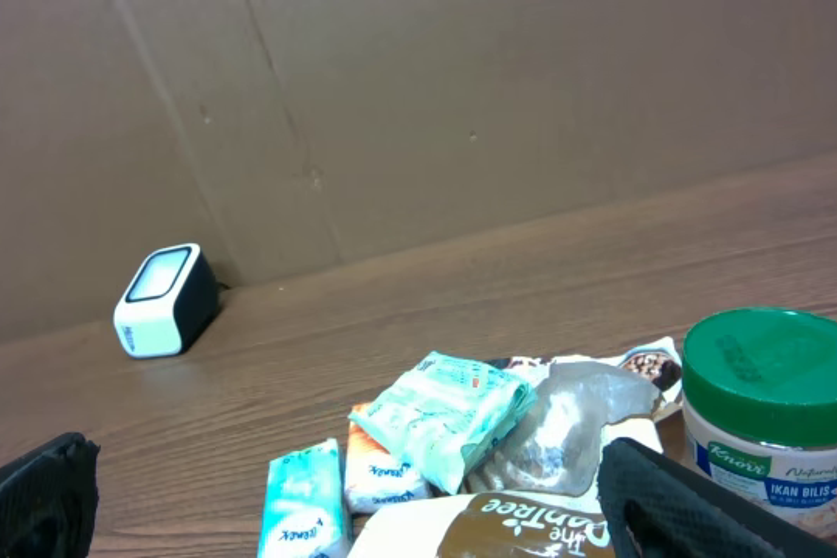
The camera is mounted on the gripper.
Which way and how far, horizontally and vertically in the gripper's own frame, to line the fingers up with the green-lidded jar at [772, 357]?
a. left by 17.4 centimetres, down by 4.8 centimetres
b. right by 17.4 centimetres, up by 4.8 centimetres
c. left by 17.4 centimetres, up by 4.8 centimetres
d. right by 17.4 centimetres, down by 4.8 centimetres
d
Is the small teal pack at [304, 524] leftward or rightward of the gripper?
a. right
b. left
b
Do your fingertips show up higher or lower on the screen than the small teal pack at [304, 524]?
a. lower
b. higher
b
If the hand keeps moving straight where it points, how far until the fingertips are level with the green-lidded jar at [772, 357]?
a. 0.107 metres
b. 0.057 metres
a
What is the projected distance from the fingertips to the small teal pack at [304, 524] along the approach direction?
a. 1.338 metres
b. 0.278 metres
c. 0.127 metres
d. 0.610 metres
c
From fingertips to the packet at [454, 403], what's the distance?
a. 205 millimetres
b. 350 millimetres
a
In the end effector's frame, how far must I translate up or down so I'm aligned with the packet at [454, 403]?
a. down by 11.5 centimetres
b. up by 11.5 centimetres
a
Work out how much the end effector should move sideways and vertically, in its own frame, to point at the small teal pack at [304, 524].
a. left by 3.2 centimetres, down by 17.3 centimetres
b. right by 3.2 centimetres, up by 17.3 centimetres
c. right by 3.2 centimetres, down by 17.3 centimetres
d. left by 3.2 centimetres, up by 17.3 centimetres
a
